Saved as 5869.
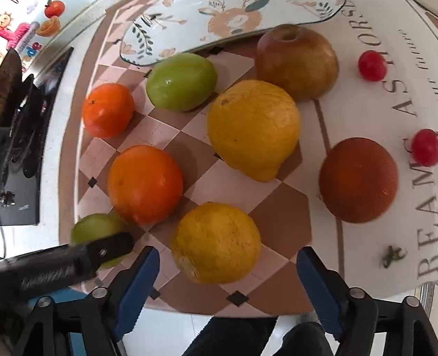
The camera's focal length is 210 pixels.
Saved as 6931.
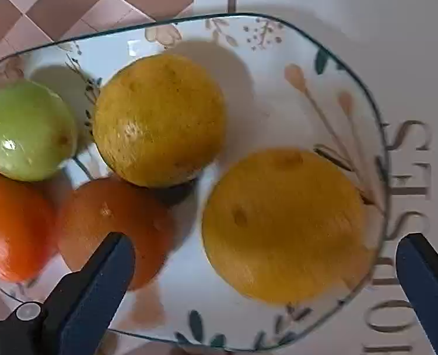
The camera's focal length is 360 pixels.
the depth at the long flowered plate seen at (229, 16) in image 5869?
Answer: 20 cm.
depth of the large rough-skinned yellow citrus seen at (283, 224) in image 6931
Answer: 11 cm.
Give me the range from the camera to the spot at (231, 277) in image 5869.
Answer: 12 cm.
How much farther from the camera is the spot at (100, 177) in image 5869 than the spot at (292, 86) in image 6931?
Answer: 6 cm.
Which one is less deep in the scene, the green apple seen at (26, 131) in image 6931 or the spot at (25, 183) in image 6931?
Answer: The green apple seen at (26, 131) in image 6931.
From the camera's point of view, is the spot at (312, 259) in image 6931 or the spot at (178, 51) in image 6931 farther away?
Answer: The spot at (178, 51) in image 6931.
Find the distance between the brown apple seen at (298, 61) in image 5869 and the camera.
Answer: 12 cm.
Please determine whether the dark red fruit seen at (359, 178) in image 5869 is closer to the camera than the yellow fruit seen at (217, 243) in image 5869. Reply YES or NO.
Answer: YES.
